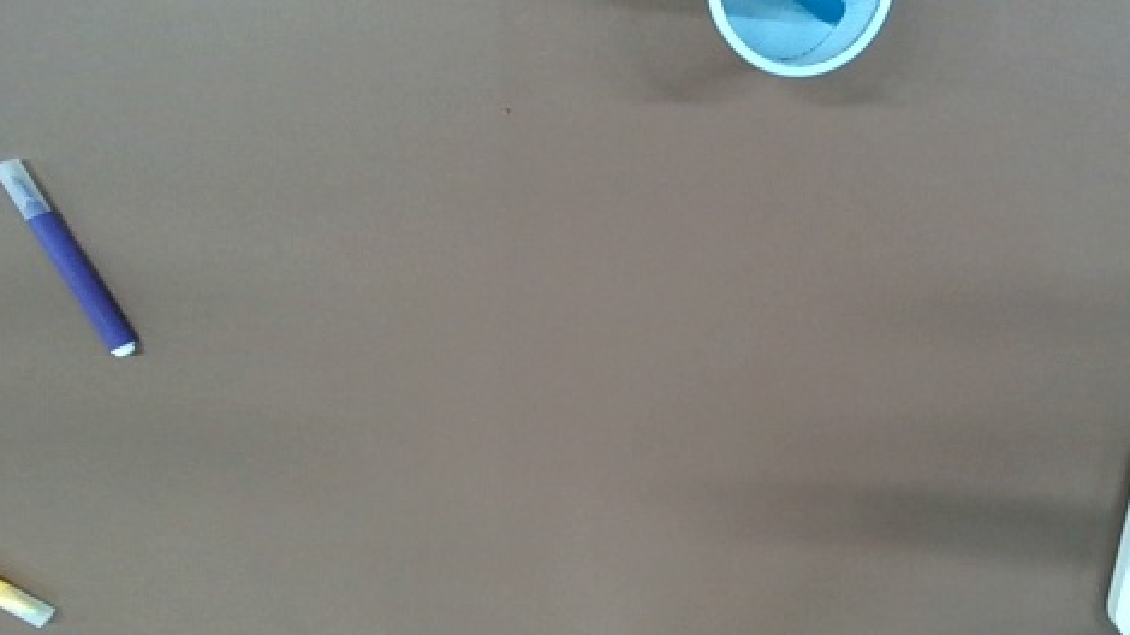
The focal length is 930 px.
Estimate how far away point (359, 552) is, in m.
0.655
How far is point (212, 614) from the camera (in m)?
0.673
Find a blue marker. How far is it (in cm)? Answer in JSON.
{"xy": [46, 222], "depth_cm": 56.9}
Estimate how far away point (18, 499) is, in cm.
64.1
